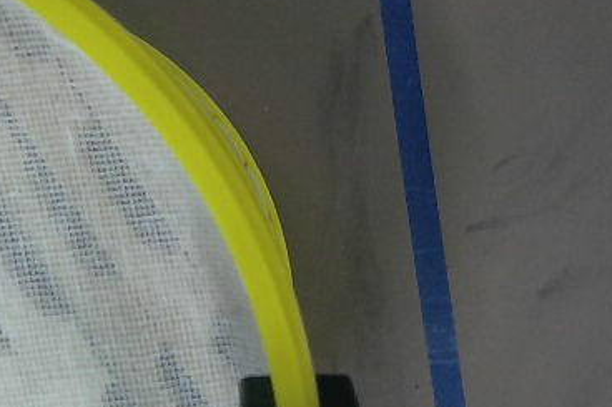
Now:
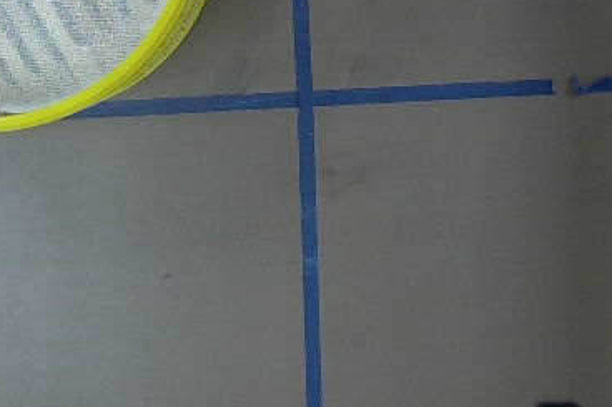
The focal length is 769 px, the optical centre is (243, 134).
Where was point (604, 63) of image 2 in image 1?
out of view
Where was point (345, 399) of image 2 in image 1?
out of view
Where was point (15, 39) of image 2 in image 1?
out of view
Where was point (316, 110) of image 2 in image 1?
out of view
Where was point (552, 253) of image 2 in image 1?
out of view
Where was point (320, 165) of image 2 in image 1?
out of view
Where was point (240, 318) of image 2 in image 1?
out of view
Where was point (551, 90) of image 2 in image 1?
out of view
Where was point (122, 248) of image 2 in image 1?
out of view
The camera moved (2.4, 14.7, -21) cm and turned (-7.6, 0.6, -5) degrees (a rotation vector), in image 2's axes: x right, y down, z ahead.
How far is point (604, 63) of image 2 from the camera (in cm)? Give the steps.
Same point in image 1: out of view, so can't triangulate
Estimated depth ~ 47.6 cm
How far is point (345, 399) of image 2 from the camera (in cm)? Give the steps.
Same point in image 1: out of view, so can't triangulate
Estimated depth ~ 50.5 cm
